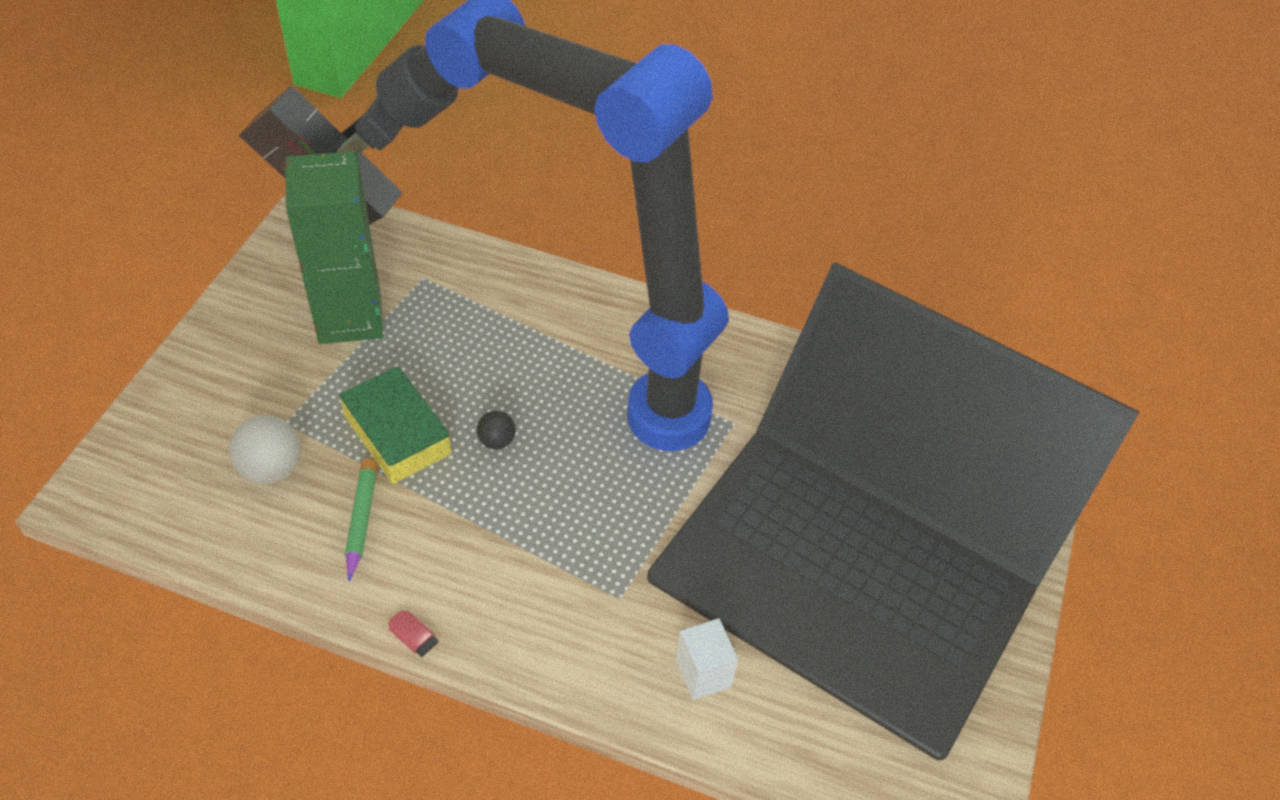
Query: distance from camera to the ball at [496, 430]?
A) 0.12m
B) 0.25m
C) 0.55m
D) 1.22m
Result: D
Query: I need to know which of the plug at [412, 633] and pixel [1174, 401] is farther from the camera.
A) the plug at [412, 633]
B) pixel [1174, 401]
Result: B
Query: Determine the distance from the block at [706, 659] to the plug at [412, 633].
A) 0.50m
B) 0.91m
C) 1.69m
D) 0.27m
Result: D
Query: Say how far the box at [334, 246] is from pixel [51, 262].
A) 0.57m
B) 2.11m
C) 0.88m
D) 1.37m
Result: D
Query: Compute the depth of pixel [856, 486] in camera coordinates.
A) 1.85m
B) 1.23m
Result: B
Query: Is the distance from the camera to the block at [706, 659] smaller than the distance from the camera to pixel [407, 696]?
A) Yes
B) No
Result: A
